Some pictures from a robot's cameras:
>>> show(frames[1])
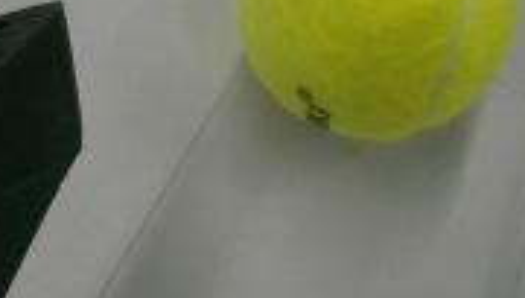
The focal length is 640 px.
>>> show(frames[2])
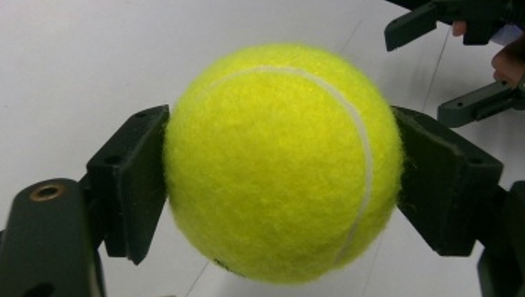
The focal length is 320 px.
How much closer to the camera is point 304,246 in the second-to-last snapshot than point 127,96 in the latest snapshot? 3.5 inches.
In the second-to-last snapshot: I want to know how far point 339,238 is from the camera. Approx. 6.5 inches.
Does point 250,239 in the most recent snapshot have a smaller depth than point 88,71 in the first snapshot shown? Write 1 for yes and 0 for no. 1
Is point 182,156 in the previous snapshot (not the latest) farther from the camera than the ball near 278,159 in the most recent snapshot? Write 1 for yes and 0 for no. 1
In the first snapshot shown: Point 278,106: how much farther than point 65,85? Approx. 3.1 inches.
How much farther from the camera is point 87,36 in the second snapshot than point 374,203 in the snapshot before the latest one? 4.5 inches.
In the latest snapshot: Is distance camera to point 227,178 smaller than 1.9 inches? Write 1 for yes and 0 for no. 0
